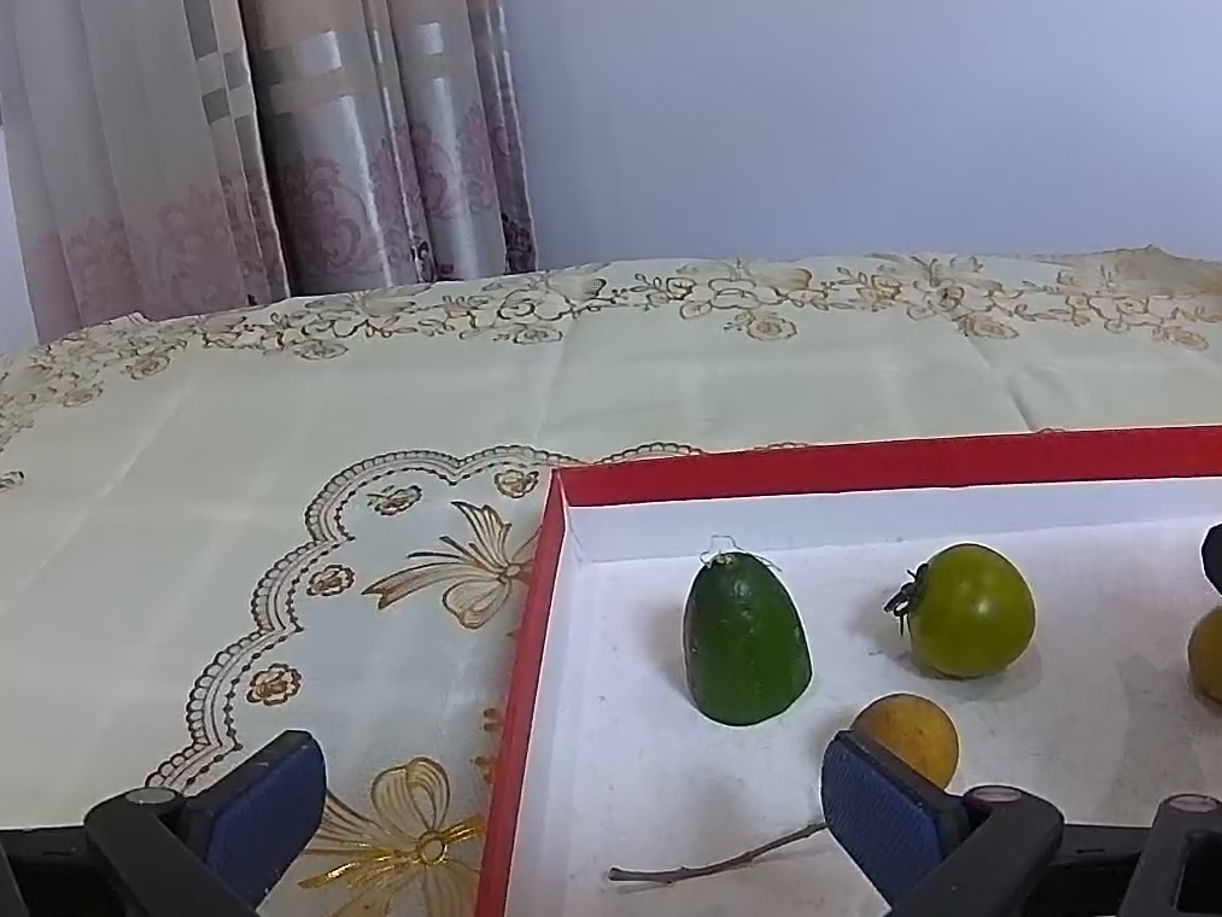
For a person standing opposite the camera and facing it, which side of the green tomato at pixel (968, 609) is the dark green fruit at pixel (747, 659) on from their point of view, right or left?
right
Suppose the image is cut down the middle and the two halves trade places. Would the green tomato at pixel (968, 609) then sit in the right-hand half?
no
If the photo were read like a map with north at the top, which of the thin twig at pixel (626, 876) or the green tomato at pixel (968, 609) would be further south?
the thin twig
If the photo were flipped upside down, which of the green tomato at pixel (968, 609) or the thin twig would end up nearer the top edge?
the thin twig
